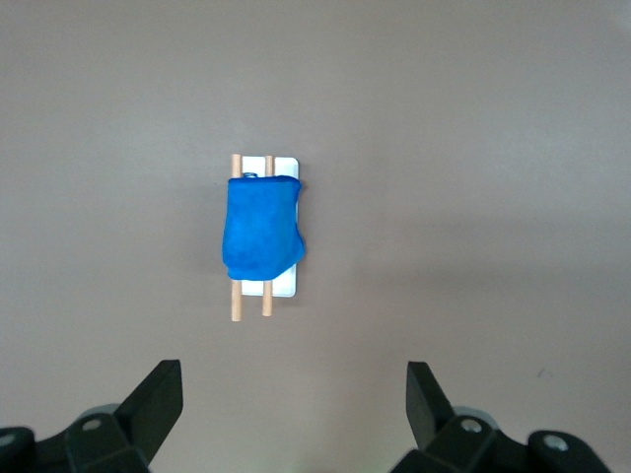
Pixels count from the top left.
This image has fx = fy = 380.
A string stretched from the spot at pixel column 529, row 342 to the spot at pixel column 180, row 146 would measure 70.5 cm.
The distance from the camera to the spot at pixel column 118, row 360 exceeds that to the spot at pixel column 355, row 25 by 10.5 cm.
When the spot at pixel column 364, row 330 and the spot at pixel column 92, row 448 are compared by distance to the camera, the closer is the spot at pixel column 92, row 448.
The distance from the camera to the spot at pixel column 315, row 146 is 64.6 cm.
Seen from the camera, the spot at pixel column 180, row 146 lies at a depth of 65.7 cm.
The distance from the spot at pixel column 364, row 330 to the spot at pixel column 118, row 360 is 46.7 cm.
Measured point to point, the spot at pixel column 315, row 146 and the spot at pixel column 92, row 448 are 58.7 cm apart.
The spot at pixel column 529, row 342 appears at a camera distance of 67.6 cm.
